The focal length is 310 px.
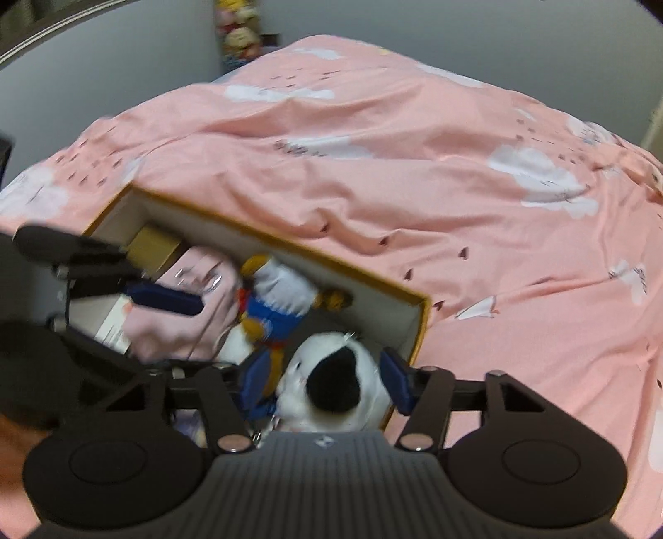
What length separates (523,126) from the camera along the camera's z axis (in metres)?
0.451

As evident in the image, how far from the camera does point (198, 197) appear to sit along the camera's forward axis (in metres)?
0.340

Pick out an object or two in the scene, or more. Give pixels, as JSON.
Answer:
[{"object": "white plush", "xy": [331, 384]}]

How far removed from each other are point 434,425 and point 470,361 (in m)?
0.178

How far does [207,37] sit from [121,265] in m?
1.998

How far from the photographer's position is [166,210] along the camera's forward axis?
0.261m

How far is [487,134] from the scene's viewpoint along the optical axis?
0.409 metres

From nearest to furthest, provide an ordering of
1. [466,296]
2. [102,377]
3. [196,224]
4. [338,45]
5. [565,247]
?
[102,377] < [196,224] < [466,296] < [565,247] < [338,45]

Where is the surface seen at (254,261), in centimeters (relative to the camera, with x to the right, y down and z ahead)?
(-5.7, -1.4, 24.3)

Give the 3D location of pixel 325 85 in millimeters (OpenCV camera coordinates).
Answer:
(-2, -377, 524)

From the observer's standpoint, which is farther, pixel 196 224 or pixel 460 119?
pixel 460 119

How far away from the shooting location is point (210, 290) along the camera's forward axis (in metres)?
0.253

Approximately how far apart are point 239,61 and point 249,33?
0.202 meters

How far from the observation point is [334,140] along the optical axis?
1.392 feet

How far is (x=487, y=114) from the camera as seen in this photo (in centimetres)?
41.8

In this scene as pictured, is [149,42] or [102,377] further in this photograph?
[149,42]

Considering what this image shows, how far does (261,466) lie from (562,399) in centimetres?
22.9

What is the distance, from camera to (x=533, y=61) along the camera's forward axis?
103.5 cm
